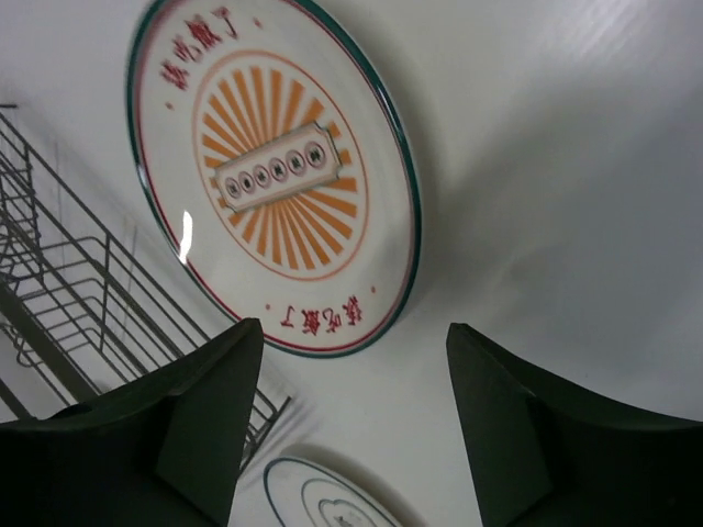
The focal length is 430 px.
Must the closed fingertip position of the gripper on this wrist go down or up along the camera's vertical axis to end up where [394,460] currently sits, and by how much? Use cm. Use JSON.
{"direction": "down", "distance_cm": 10.7}

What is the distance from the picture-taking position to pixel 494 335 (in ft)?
0.655

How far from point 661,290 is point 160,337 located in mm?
404

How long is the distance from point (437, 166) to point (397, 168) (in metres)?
0.018

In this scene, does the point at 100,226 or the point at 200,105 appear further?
the point at 100,226

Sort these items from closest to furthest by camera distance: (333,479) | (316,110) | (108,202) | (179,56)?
(316,110), (179,56), (333,479), (108,202)

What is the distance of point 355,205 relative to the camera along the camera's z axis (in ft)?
0.699

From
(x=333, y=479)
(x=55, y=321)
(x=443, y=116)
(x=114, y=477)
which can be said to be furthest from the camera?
(x=55, y=321)

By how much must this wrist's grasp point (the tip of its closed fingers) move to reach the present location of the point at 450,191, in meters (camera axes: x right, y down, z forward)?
(0.041, -0.054, 0.033)

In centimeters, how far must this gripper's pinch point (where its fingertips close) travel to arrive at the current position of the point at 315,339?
11.9

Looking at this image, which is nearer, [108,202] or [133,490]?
[133,490]

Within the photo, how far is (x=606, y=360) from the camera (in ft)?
0.570

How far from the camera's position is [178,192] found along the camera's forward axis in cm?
29.1

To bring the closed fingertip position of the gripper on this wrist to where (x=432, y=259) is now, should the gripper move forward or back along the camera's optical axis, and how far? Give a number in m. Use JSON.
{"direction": "forward", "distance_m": 0.053}

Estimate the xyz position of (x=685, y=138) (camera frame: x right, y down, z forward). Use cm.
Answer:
(9.9, -4.0, 13.0)

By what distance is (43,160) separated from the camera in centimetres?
40.1

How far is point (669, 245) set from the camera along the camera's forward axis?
0.473 feet

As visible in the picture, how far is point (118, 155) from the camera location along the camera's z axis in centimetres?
32.2

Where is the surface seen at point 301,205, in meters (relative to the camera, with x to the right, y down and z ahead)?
(-0.031, -0.034, 0.234)

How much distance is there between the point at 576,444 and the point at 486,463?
0.048 m

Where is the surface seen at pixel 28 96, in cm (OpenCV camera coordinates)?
(-28.3, -14.7, 36.4)

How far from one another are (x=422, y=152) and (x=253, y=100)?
0.098 meters

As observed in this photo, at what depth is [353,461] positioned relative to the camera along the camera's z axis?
1.050 feet

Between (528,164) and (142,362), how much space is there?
474 mm

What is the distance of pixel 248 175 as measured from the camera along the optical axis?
0.248 meters

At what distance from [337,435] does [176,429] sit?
0.255m

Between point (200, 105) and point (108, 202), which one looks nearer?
point (200, 105)
